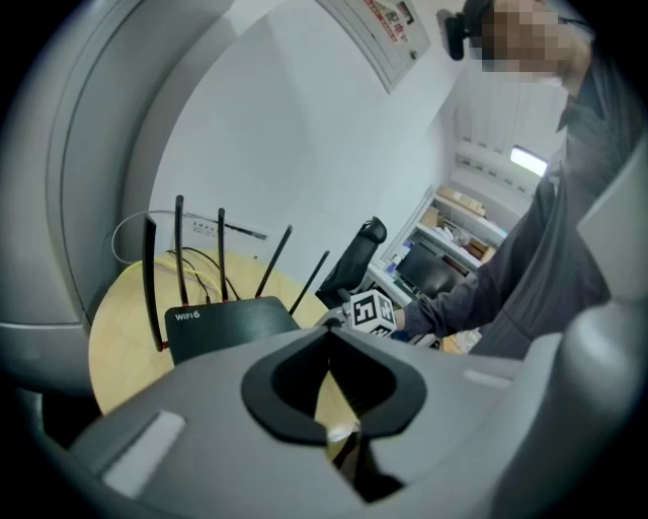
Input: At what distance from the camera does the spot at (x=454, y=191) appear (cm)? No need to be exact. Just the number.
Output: 130
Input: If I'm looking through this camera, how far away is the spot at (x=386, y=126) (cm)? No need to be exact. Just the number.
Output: 52
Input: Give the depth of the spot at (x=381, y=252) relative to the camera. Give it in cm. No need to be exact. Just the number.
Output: 174
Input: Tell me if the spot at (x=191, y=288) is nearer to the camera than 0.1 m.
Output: No
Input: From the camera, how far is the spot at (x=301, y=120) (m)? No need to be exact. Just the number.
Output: 0.37
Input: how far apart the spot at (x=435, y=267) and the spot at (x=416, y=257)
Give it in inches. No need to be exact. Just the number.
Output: 9
